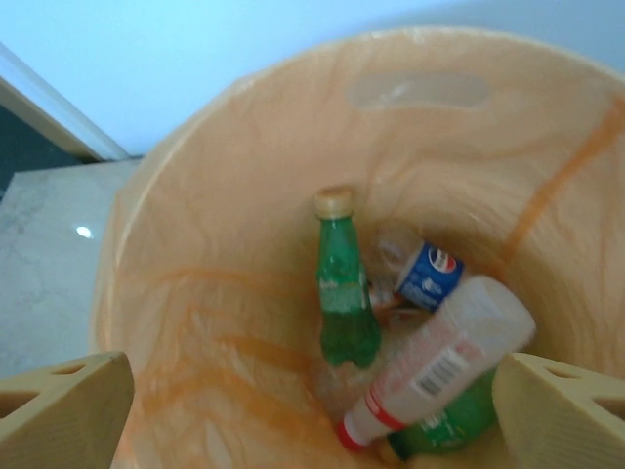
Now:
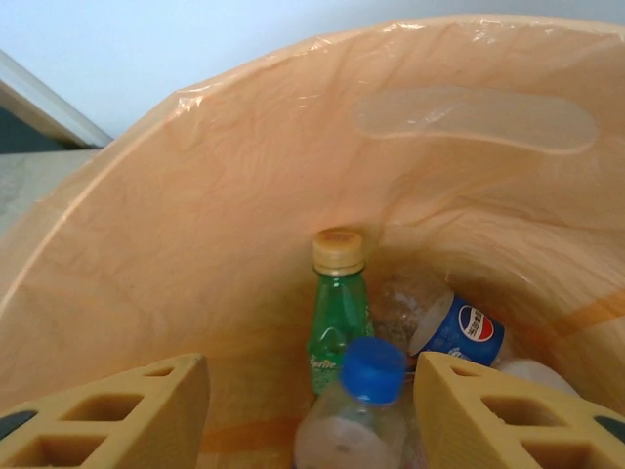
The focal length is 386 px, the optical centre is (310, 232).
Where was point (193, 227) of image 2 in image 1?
[239, 175]
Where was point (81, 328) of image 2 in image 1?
[174, 235]
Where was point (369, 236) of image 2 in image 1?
[358, 193]
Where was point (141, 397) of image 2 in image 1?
on the gripper
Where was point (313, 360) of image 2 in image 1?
[322, 282]
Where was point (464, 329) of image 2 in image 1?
[433, 264]
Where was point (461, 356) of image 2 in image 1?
[433, 284]
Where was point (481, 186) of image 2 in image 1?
[432, 141]
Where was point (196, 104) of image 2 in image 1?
[250, 85]
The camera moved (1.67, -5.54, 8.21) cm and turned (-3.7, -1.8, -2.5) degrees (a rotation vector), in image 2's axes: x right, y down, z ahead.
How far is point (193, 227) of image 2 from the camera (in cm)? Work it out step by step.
In image 1: (239, 175)
Lens distortion: small
Without the rotation = (239, 175) rotated by (3.7, 1.8, 2.5) degrees = (254, 147)
Disparity in y = 147 − 227 = -80 px
Pixels from centre = 147 − 232 = -85 px
Depth = (focal length × move down − pixels from centre × move ahead) / disparity = (386 × (-5.54) − (-85) × 8.21) / (-80) = (-2138.44 − (-697.85)) / (-80) = -1440.59 / (-80) = 18.0 cm
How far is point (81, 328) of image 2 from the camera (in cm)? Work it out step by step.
In image 1: (174, 235)
Lens distortion: small
Without the rotation = (174, 235) rotated by (3.7, 1.8, 2.5) degrees = (188, 205)
Disparity in y = 205 − 328 = -123 px
Pixels from centre = 205 − 232 = -27 px
Depth = (focal length × move down − pixels from centre × move ahead) / disparity = (386 × (-5.54) − (-27) × 8.21) / (-123) = (-2138.44 − (-221.67)) / (-123) = -1916.77 / (-123) = 15.6 cm
